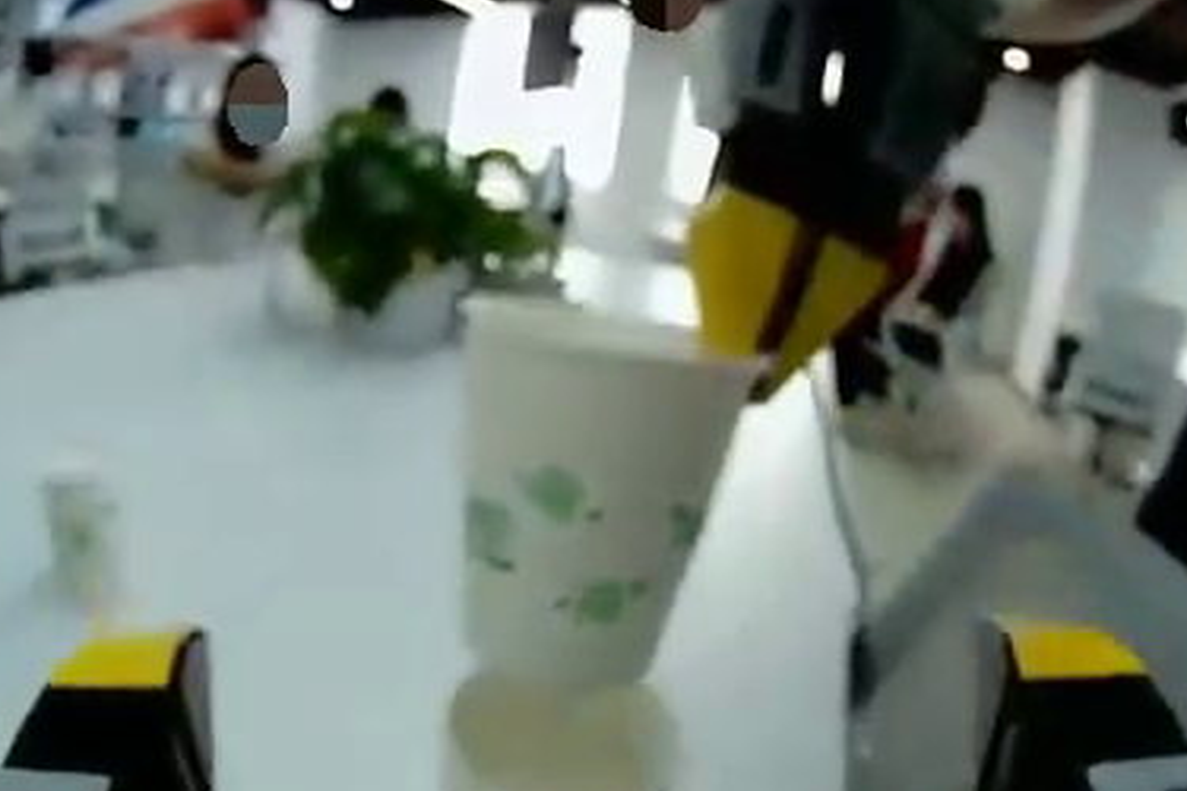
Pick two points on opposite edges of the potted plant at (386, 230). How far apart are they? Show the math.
Actual span: about 27.1 cm
Endpoints: (321, 282), (487, 150)
Span in the image = sqrt((487 - 321)^2 + (282 - 150)^2) = 212 px
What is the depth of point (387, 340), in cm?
85.1
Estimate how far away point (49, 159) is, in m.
2.145
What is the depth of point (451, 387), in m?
0.763
